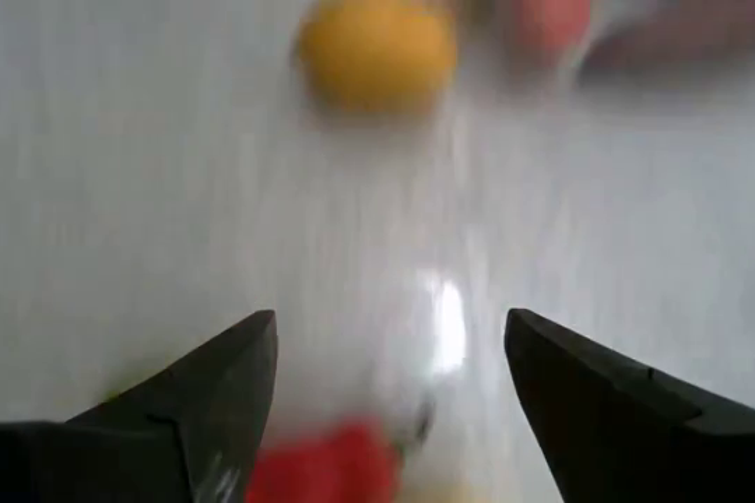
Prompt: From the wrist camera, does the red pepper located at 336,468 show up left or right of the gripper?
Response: left

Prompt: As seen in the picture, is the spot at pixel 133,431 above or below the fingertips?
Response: below

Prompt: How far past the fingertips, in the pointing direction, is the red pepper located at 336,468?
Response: 3.9 centimeters

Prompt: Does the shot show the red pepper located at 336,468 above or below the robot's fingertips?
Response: below

